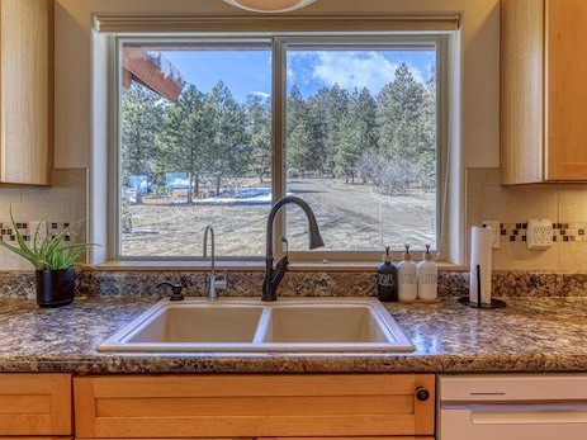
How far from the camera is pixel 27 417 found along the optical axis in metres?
1.06

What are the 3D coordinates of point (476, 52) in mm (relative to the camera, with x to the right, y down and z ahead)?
(764, -698, 1619)

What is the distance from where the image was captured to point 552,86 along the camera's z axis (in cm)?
129

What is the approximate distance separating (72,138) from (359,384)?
1517 mm

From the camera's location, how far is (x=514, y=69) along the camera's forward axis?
4.93 feet

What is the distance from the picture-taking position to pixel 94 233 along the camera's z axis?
1.76 meters

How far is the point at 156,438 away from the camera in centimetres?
104

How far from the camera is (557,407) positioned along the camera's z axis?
97 centimetres

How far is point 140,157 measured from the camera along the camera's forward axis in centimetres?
188

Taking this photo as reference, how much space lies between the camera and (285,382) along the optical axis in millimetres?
1017

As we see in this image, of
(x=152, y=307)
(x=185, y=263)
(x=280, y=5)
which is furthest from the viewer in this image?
(x=185, y=263)

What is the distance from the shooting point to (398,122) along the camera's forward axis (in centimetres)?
177

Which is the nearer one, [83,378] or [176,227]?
[83,378]

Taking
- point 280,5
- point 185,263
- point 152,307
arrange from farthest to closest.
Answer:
1. point 185,263
2. point 152,307
3. point 280,5

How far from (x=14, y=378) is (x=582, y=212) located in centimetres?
202

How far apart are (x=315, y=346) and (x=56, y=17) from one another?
1707 millimetres

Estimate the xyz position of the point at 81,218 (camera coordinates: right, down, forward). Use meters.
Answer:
(-0.88, -0.01, 1.74)

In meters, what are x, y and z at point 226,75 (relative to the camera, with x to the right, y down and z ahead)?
(-0.30, -0.66, 1.85)

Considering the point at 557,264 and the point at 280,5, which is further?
the point at 557,264

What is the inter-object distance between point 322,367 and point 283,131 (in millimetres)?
1114

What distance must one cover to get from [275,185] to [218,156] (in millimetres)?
297

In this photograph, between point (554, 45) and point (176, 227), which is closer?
point (554, 45)

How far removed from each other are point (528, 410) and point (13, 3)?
6.91 ft
